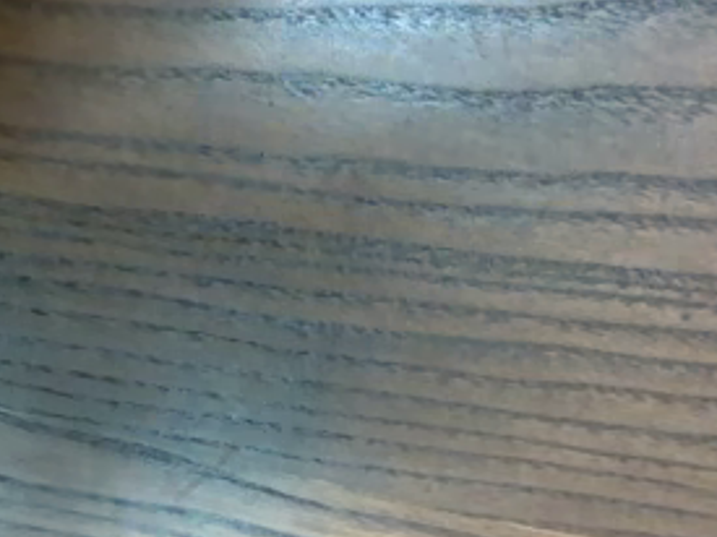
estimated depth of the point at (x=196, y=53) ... 12.6 cm.
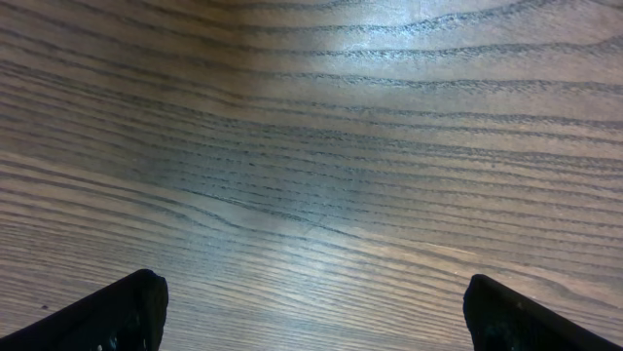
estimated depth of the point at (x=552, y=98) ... 13.4 cm.
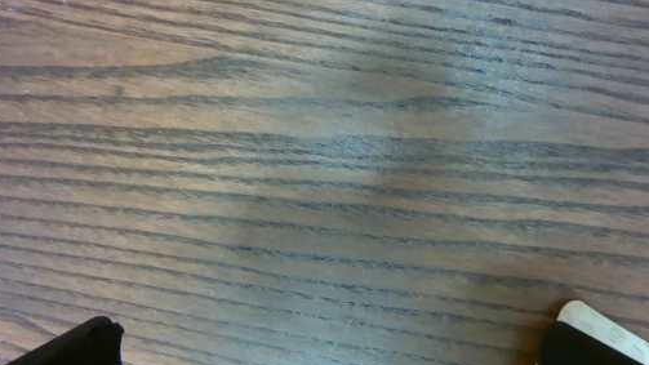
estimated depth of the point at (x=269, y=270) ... 15.5 cm.
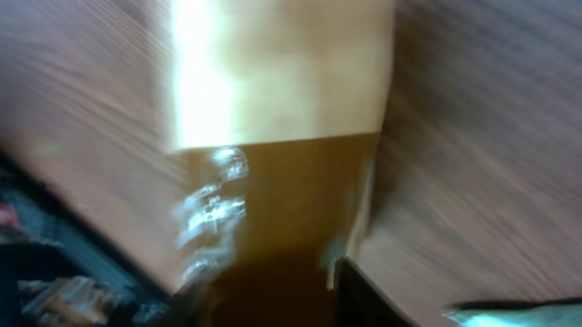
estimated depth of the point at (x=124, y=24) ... 24.9 cm.
